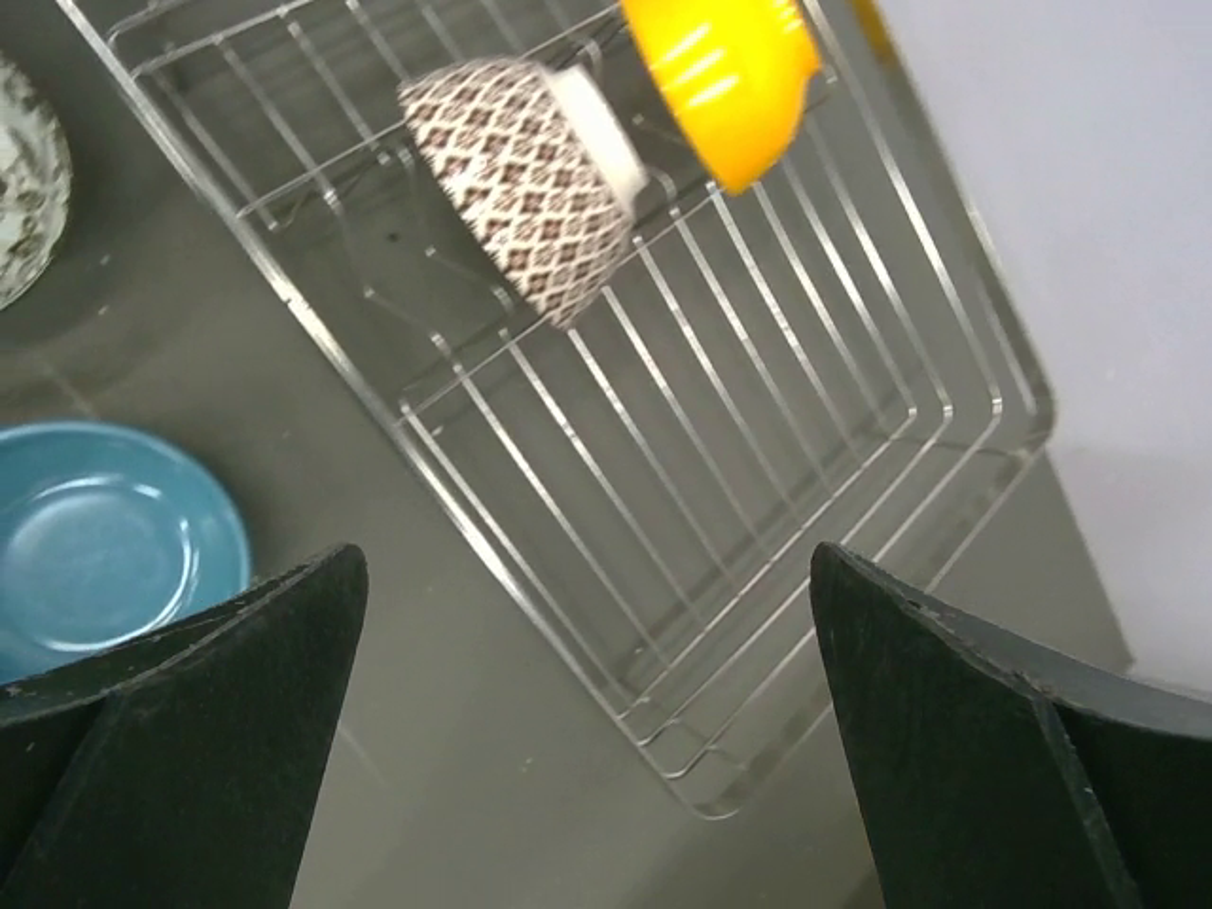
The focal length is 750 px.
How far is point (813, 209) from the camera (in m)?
0.47
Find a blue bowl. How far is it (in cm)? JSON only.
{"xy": [103, 540], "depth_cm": 30.0}
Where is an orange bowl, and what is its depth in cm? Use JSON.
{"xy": [726, 67], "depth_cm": 30.8}
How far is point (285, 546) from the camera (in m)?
0.34
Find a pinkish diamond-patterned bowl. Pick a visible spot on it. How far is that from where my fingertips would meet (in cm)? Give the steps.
Where the fingertips would meet: at (587, 561), depth ≈ 14.9 cm
Pinkish diamond-patterned bowl: at (533, 182), depth ≈ 26.0 cm
Forward = object depth - fingertip depth = 26.0 - 14.9 = 11.1 cm
Right of the fingertips ≈ -2.2 cm
Down from the fingertips ≈ -11.8 cm
Distance = √(forward² + right² + down²) = √(11.1² + (-2.2)² + (-11.8)²) = 16.3 cm
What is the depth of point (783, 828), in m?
0.47
